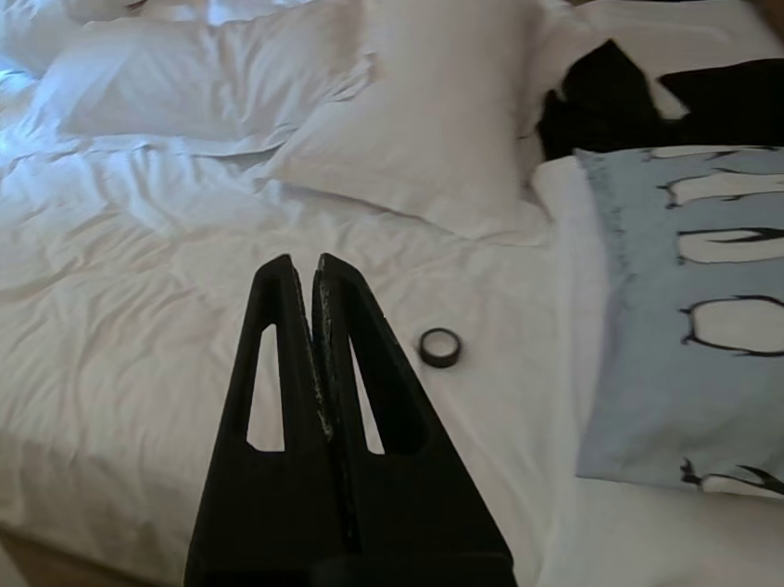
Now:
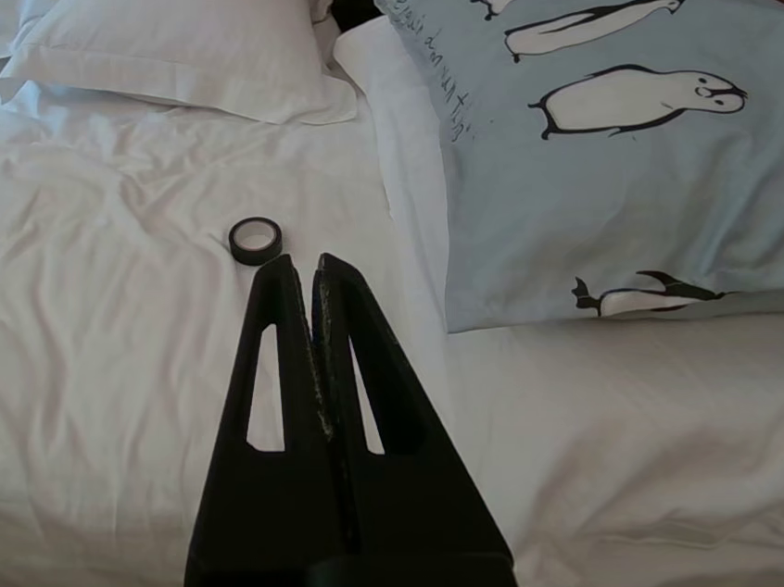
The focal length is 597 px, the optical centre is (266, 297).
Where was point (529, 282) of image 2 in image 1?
[646, 453]
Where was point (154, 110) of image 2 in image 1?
[369, 212]
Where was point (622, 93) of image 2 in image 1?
[757, 320]
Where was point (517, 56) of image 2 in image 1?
[682, 259]
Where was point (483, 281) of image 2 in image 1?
[610, 444]
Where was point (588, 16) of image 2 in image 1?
[752, 234]
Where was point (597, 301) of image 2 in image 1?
[699, 479]
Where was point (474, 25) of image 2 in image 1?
[654, 212]
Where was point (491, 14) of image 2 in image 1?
[672, 204]
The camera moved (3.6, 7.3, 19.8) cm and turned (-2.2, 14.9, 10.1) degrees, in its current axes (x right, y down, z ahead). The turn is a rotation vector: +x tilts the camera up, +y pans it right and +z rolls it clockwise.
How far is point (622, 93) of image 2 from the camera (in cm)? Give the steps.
Same point in image 1: (757, 320)
Lens distortion: too large to triangulate
Depth ≈ 38.6 cm
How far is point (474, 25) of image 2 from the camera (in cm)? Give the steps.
Same point in image 1: (654, 212)
Lens distortion: small
Without the rotation = (654, 212) rotated by (2.2, -14.9, -10.1) degrees = (444, 153)
Parallax in y = 153 − 25 = 128 px
Pixels from centre = 153 − 297 = -144 px
Depth = (focal length × move down − pixels from centre × move ahead) ÷ parallax = (597 × 7.3 − (-144) × 19.8) ÷ 128 = (4358.1 − (-2851.2)) ÷ 128 = 7209.3 ÷ 128 = 56.3 cm
